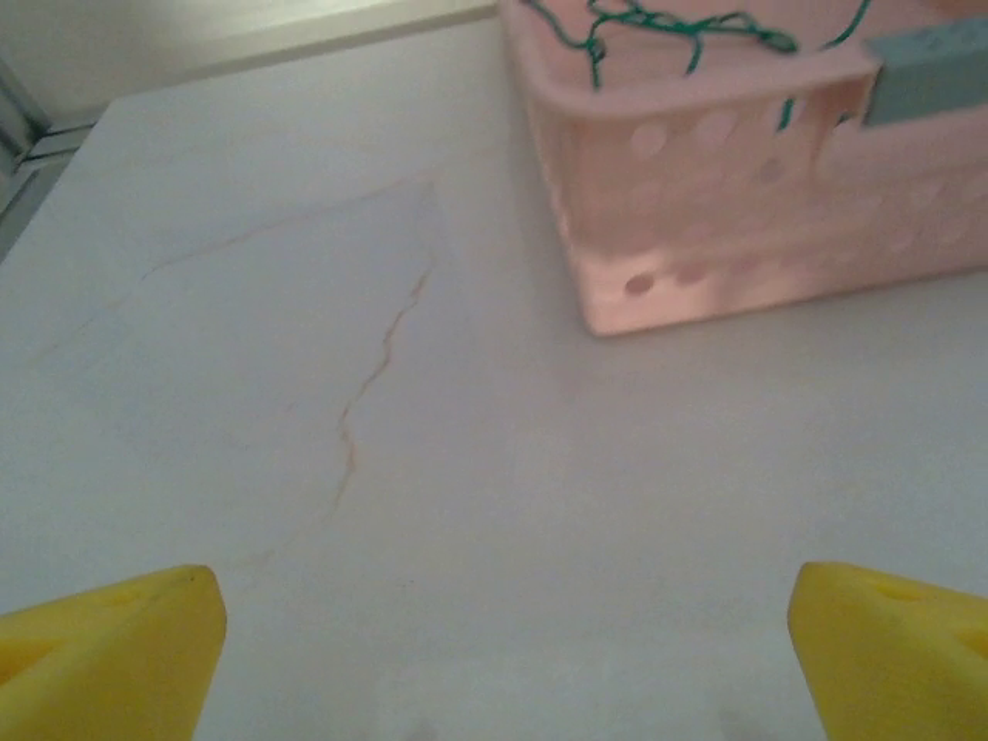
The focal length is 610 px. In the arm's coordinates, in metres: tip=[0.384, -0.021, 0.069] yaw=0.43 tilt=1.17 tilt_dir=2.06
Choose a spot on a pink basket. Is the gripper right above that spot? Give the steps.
Pink basket: pixel (698, 212)
Going straight down, the gripper lands at: (540, 687)
Gap right in the picture ≈ 0.048 m
Gap up in the picture ≈ 0.091 m
Picture right, in the arm's axes = (cos(yaw), sin(yaw)) = (cos(0.43), sin(0.43)) = (0.909, 0.417)
Picture up, in the arm's axes = (-sin(yaw), cos(yaw)) = (-0.417, 0.909)
Move = gap right * picture right + gap up * picture up = 0.048 * (0.909, 0.417) + 0.091 * (-0.417, 0.909) = (0.006, 0.103) m
New position = tip + move = (0.384, -0.021) + (0.006, 0.103) = (0.390, 0.082) m
Distance to move = sqrt(0.006^2 + 0.103^2) = 0.103 m
Lined up (within 0.02 m)? 0.103 >= 0.02, so no
